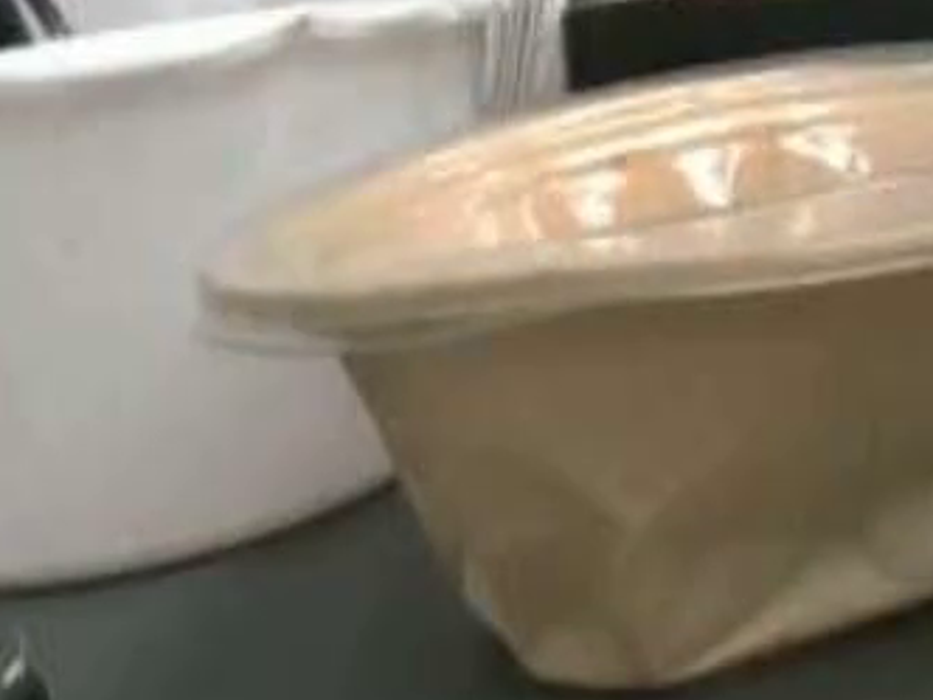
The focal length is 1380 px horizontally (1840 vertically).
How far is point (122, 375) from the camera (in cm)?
30.3
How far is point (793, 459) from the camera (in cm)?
21.7
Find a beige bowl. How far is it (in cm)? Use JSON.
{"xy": [760, 358], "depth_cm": 20.1}
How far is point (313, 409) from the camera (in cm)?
32.7
